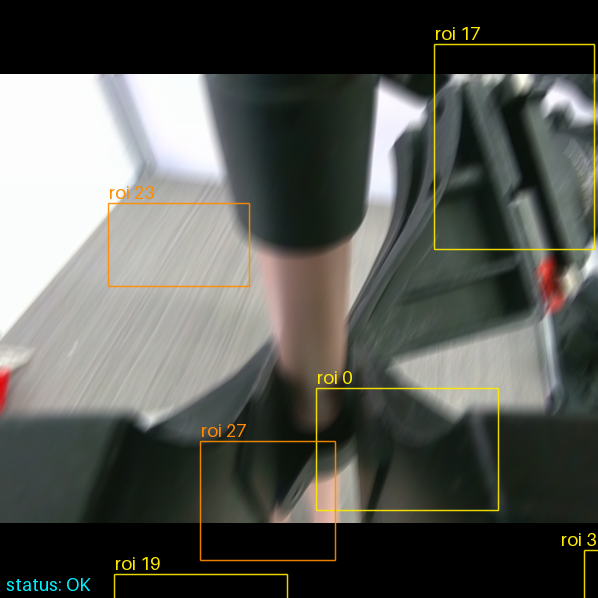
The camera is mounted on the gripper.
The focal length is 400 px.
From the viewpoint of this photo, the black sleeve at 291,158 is 0.07m away.
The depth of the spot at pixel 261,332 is 0.54m.
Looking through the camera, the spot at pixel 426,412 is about 0.08m away.
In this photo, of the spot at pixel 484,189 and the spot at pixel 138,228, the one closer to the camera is the spot at pixel 484,189.
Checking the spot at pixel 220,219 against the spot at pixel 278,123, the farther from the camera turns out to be the spot at pixel 220,219.
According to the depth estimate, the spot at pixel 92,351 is 0.54m from the camera.
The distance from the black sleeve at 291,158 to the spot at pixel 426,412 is 0.06m.
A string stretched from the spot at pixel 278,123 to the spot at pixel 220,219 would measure 0.65m.
